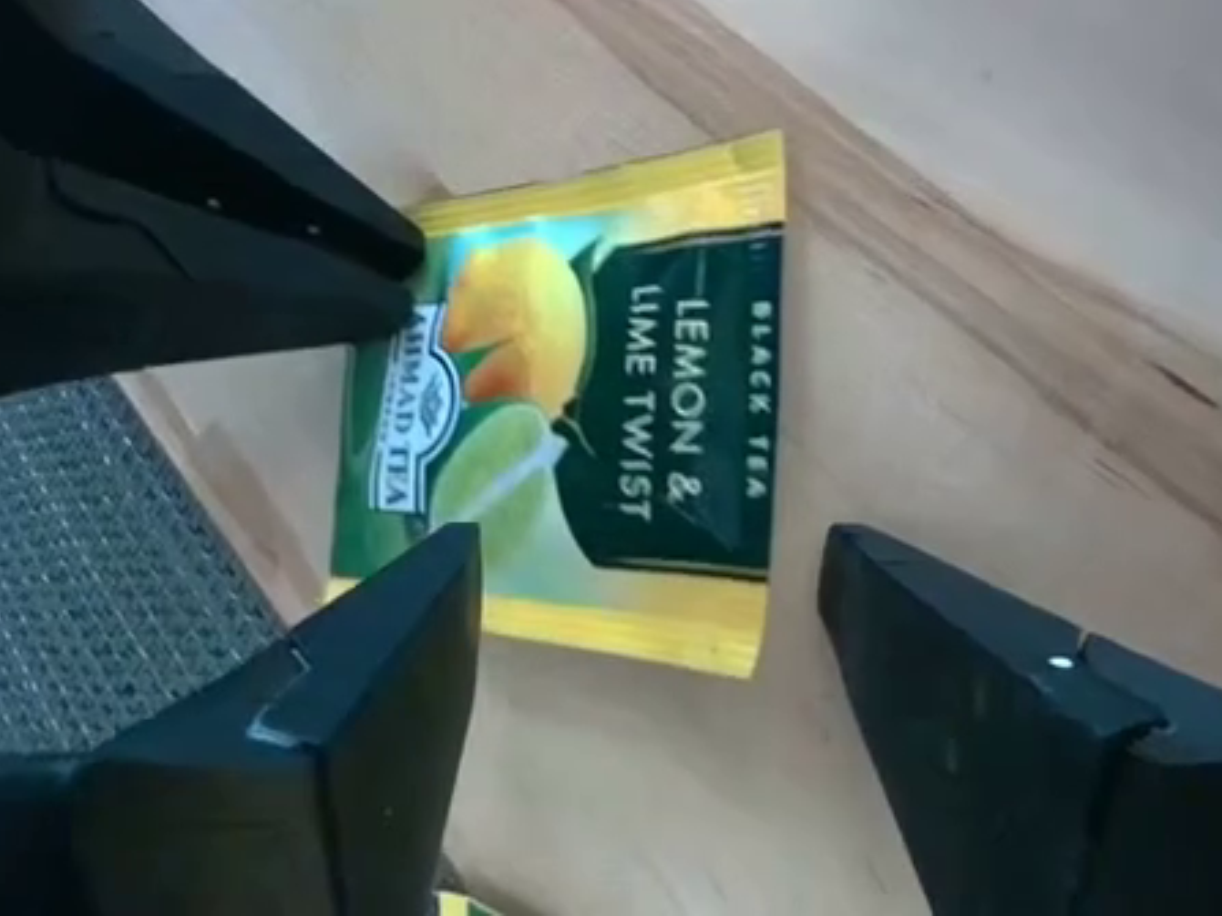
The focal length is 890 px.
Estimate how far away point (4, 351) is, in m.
0.113
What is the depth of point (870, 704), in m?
0.095
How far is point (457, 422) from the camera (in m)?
0.137
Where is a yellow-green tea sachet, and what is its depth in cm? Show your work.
Pixel: (561, 411)
Endpoints: (545, 640), (576, 181)
Span in the image = sqrt((576 - 545)^2 + (640 - 181)^2) = 460 px
Physical span: about 6.6 cm
Depth = focal length * physical span / span in the image = 890 * 6.6 / 460 = 12.8 cm
